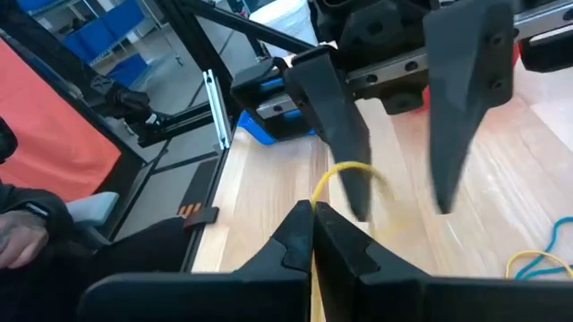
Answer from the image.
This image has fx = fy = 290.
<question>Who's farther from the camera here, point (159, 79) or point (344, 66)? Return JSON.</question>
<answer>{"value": "point (159, 79)"}</answer>
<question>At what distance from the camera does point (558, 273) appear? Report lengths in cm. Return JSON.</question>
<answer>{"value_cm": 21}</answer>
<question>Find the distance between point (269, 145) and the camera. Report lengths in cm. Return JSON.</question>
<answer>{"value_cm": 48}</answer>
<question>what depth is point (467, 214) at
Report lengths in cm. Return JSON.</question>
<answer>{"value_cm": 27}</answer>
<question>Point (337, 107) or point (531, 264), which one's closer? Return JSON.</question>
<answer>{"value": "point (337, 107)"}</answer>
